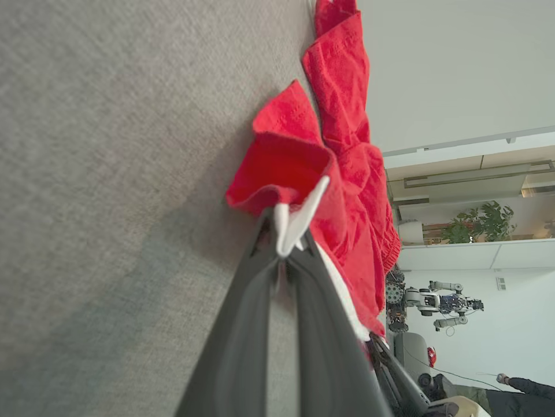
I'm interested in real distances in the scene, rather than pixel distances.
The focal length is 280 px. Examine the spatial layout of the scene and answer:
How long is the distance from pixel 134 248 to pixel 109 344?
0.03 metres

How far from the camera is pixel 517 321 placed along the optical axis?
279.3 centimetres

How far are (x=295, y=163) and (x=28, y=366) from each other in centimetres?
11.6

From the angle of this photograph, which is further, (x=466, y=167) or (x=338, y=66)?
(x=466, y=167)

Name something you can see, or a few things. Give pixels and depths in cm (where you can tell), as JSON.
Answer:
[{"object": "plant", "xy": [479, 223], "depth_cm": 378.2}, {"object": "cloth", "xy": [358, 202], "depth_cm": 25.8}, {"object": "person", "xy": [532, 393]}, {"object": "shorts", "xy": [340, 115], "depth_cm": 22.3}]

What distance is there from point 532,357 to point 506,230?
1570 millimetres

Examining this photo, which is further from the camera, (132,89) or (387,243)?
(387,243)

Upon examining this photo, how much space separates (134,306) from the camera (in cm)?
9.9

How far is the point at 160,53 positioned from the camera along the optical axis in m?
0.10

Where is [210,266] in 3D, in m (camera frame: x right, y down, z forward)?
(-0.030, 0.026, 0.127)

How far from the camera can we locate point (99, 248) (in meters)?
0.09

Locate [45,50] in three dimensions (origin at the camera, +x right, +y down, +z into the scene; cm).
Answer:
(-6.1, -4.1, 6.9)

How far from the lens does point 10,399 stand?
7.3 centimetres

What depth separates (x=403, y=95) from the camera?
74.3 centimetres

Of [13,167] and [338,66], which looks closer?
[13,167]

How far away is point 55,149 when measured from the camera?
2.90 inches

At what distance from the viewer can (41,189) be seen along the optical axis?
0.07 meters
